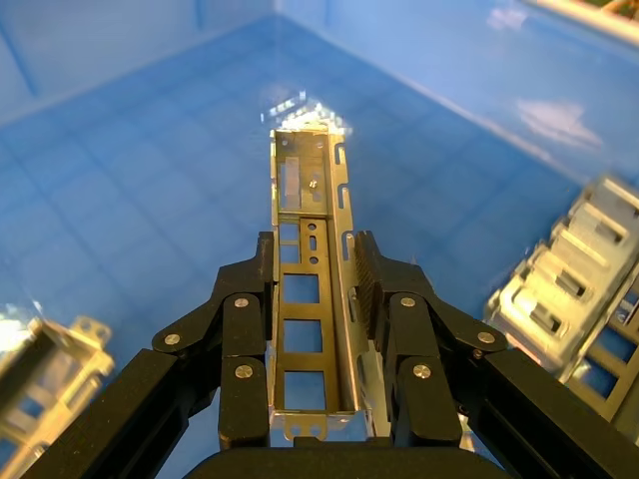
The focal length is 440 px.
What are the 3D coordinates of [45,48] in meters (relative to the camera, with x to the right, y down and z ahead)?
(-0.171, -0.120, 0.260)

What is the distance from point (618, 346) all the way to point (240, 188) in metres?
0.20

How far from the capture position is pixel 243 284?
0.423 ft

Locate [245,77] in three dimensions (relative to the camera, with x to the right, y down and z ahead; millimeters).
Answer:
(-54, -117, 311)

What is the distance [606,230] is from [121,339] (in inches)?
9.45

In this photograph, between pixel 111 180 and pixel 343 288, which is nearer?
pixel 343 288

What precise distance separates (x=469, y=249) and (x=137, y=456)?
192 mm

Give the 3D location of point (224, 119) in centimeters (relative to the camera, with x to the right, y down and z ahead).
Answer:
(-6.3, -7.9, 28.1)

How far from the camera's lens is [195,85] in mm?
300

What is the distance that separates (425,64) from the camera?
0.990 feet

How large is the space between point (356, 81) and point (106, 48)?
0.17 metres

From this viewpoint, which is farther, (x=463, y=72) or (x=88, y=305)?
(x=463, y=72)

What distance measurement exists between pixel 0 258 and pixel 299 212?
0.15m

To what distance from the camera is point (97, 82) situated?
0.956ft

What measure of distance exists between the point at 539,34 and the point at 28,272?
29.4cm

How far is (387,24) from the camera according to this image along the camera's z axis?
307 millimetres

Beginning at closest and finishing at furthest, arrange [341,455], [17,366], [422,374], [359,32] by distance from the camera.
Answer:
1. [341,455]
2. [422,374]
3. [17,366]
4. [359,32]

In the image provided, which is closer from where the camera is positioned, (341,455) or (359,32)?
(341,455)

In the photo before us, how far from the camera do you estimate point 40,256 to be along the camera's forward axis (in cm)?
20.9

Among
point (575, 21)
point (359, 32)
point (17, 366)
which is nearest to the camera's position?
point (17, 366)

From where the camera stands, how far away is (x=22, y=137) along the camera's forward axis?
25.7cm

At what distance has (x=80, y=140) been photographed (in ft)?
0.85

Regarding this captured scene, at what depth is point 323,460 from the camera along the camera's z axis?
0.07 m
